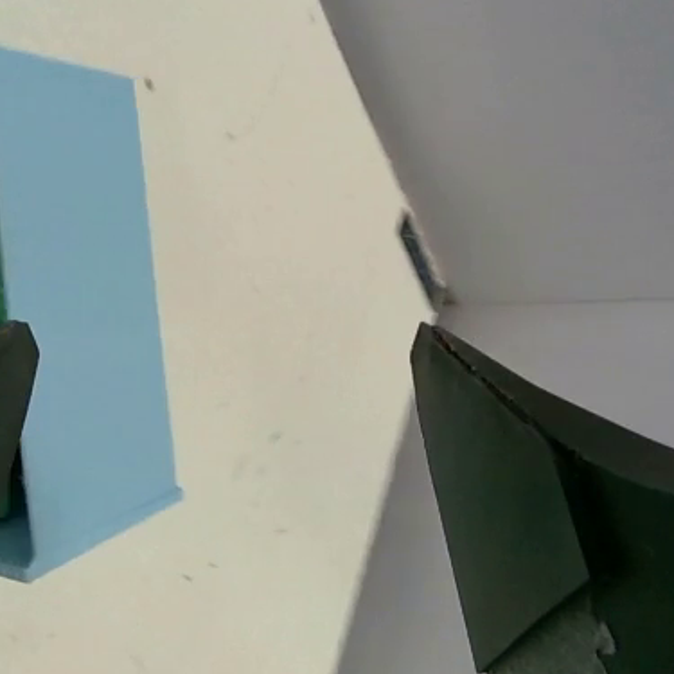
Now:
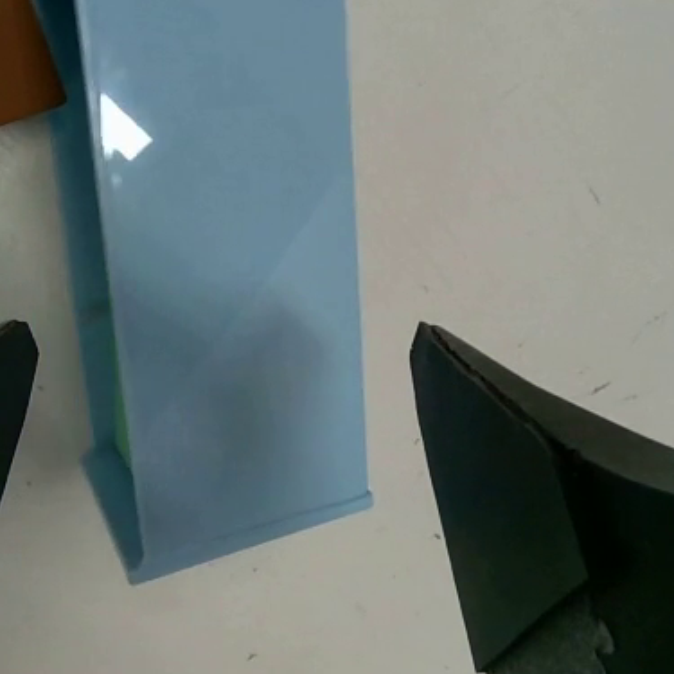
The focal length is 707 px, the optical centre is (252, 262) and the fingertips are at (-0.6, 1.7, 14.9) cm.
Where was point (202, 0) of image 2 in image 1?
[61, 113]
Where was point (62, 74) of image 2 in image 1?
out of view
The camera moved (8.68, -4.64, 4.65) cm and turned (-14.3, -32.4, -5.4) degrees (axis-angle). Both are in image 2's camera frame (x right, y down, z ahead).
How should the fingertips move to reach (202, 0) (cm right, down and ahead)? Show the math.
Same point in image 1: (61, 113)
Lens distortion: small
Without the rotation = (61, 113) rotated by (14.3, 32.4, 5.4) degrees = (502, -94)
Parallax in x = 502 - 202 = 300 px
Pixels from centre = 502 - 252 = 250 px
Depth = (focal length · move right - pixels from centre · move ahead) / parallax = (707 · 8.68 - 250 · 4.65) / 300 = (6136.76 - 1162.5) / 300 = 4974.26 / 300 = 16.6 cm
Right of the camera = (x - centre x) · depth / focal length = (202 - 252) · 16.6 / 707 = -1.2 cm
Down from the camera = (y - centre y) · depth / focal length = (0 - 262) · 16.6 / 707 = -6.2 cm
From the fingertips = (right, down, depth) - fingertips = (-1.2, -6.2, 16.6) - (-0.6, 1.7, 14.9) = (-0.6, -7.9, 1.7) cm
Is that point where the fingertips would close? no
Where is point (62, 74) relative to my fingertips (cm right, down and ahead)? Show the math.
Same point in image 1: out of view, so can't triangulate
Estimated depth ≈ 21.2 cm
Right of the camera = (x - centre x) · depth / focal length = (62 - 252) · 21.2 / 707 = -5.7 cm
Down from the camera = (y - centre y) · depth / focal length = (74 - 262) · 21.2 / 707 = -5.6 cm
From the fingertips = (right, down, depth) - fingertips = (-5.7, -5.6, 21.2) - (-0.6, 1.7, 14.9) = (-5.1, -7.3, 6.3) cm
Is that point where the fingertips would close? no
